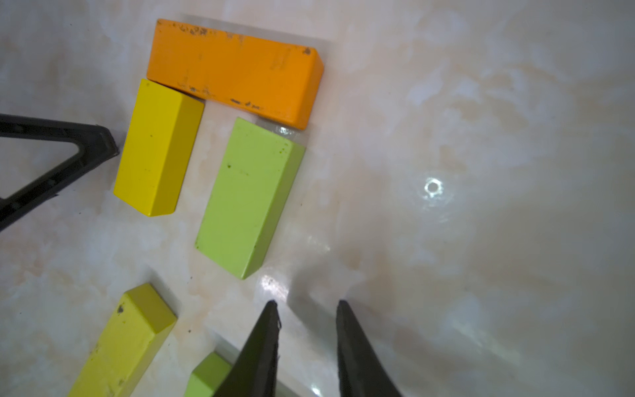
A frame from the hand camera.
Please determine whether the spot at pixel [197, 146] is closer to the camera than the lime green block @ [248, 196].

no

